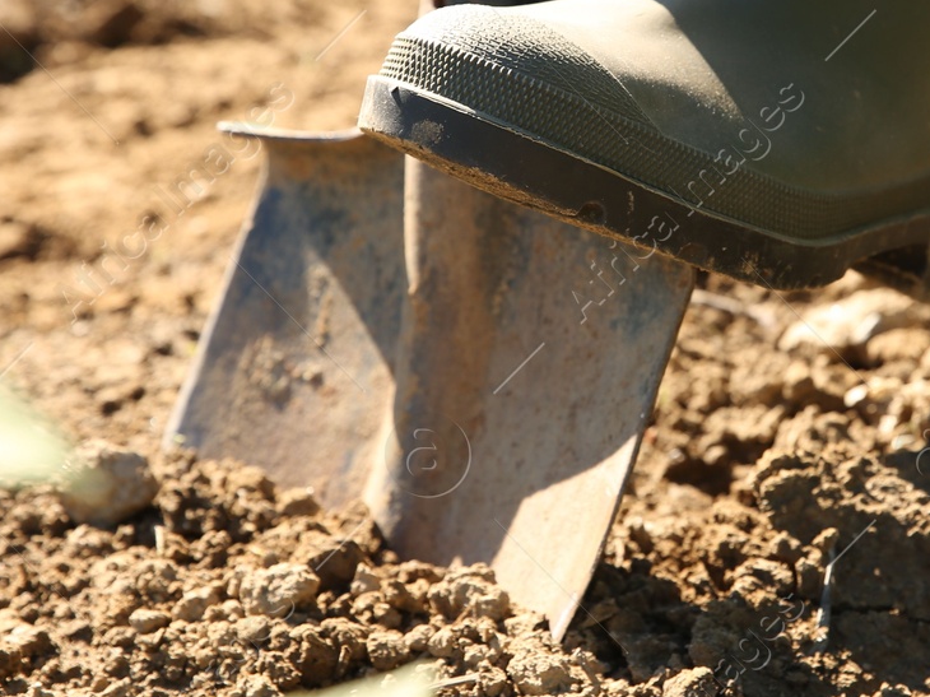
teleop here, will the metal shovel blade seen at [461, 376] fit between the pads at 9 centimetres open? (yes/no)
no
Camera-to-metal shovel blade seen at [461, 376] range? Tell me briefly.
About 99.8 centimetres.
dist the metal shovel blade seen at [461, 376] to the boot sole seen at [678, 223]? Tell me briefly.
approx 15.3 centimetres
